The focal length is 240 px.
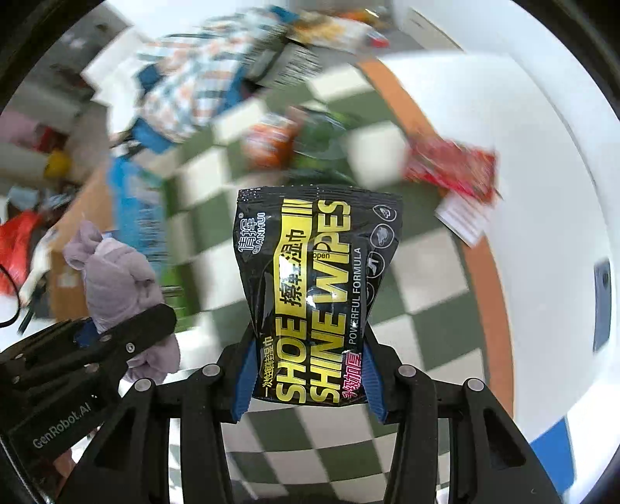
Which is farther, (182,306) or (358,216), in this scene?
(182,306)

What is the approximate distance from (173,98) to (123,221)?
0.739 m

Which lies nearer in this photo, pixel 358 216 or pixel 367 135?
pixel 358 216

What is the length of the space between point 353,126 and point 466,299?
255 mm

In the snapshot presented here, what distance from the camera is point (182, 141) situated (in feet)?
1.083

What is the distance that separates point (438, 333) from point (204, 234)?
322 millimetres

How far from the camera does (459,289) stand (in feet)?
0.768

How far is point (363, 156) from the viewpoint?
0.872ft

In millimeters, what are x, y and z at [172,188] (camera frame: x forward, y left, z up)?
(324, 215, 121)

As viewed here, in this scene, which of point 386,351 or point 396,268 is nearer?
point 386,351

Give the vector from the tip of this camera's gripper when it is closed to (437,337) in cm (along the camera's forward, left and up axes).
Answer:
(10.7, -14.8, -4.8)

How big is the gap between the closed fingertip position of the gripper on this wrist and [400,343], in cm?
16.4

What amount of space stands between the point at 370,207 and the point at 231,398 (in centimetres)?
9.4

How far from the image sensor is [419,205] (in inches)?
9.82

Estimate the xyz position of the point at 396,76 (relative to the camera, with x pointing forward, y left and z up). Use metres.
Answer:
(0.260, -0.135, 0.284)

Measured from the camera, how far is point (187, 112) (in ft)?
2.151

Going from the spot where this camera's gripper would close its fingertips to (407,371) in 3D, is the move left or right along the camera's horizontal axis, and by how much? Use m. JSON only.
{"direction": "right", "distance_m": 0.034}

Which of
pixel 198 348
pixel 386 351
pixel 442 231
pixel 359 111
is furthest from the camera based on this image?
pixel 198 348

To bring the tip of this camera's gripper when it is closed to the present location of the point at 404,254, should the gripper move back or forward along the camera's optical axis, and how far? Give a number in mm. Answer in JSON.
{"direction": "forward", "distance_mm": 121}

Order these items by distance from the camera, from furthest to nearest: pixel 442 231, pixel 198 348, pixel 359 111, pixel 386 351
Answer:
pixel 198 348 > pixel 359 111 > pixel 442 231 > pixel 386 351

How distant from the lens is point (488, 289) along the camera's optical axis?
225 millimetres

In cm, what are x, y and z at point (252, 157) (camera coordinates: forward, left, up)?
(26.8, 6.7, 13.1)

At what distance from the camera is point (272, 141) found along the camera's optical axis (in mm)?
251

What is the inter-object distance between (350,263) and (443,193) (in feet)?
0.731

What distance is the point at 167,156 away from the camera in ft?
1.098

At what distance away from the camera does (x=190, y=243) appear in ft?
1.014

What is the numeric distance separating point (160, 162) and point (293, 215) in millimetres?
382
